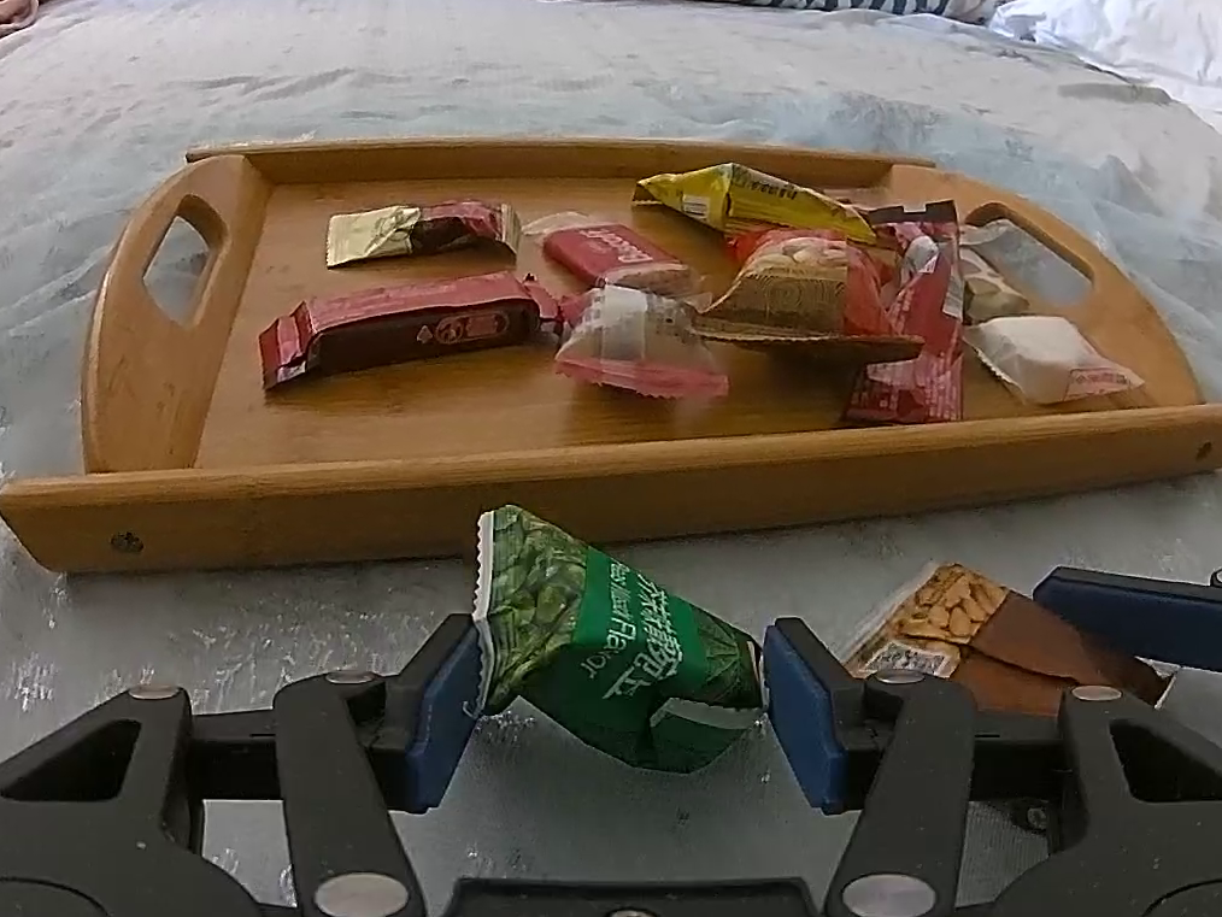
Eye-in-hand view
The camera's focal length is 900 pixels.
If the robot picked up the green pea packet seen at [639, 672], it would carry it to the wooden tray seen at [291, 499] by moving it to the left in the frame.
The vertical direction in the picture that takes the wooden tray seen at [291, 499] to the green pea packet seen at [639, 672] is down.
